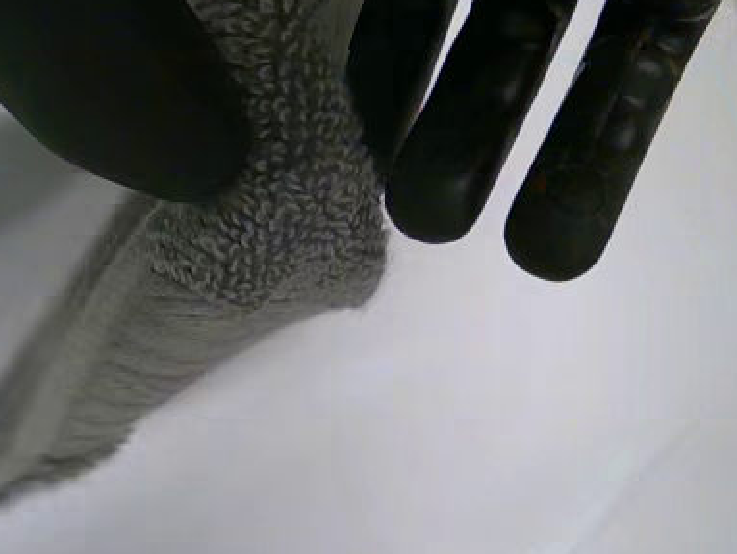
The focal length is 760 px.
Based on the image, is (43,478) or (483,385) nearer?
(43,478)

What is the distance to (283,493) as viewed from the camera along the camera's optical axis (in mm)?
272

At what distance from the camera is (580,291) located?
0.420 m

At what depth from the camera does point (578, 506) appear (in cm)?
38.6

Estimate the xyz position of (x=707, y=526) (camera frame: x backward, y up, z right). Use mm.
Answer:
(-468, -149, 203)

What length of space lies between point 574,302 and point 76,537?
28.2cm

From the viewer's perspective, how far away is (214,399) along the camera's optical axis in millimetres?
258

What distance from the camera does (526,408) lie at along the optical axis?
37.1 cm

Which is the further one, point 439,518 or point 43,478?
point 439,518

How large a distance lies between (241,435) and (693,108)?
46.1cm

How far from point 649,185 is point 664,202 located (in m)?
0.021

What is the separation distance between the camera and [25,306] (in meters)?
0.216

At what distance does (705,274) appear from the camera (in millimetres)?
523

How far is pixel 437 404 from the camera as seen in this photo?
1.087 feet

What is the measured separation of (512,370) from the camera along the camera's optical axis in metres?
0.368

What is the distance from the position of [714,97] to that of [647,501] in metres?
0.342

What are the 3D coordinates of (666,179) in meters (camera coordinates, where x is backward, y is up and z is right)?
(-0.517, 0.065, 0.199)

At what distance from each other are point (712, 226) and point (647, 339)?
0.145 meters

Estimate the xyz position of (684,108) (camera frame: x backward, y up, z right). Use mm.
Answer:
(-560, 123, 229)

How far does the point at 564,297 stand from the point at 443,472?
0.427 ft
